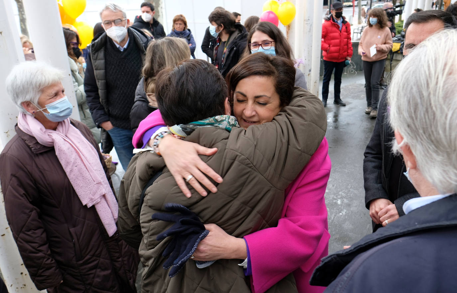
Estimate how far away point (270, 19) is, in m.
5.750
